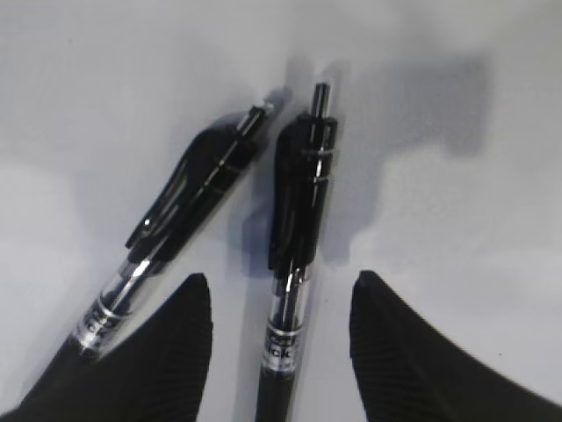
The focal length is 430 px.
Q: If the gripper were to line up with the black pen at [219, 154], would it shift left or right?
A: Left, I think.
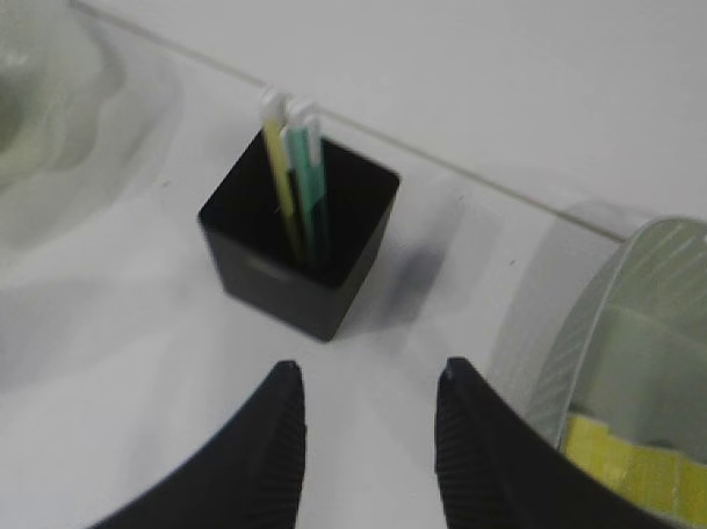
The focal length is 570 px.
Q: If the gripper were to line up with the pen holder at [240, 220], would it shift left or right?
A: Left, I think.
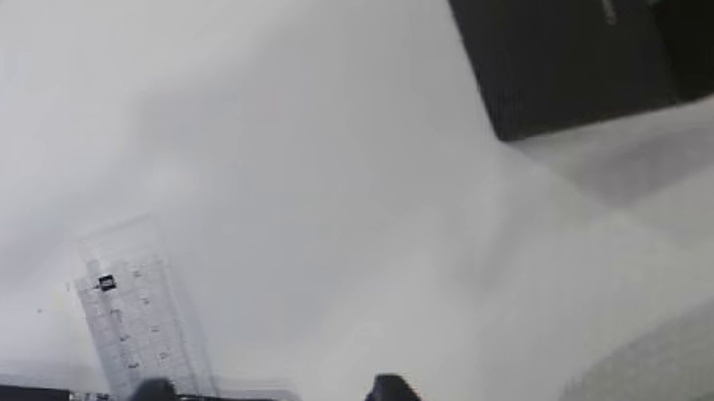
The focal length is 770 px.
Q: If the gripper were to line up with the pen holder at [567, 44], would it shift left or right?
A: Right, I think.
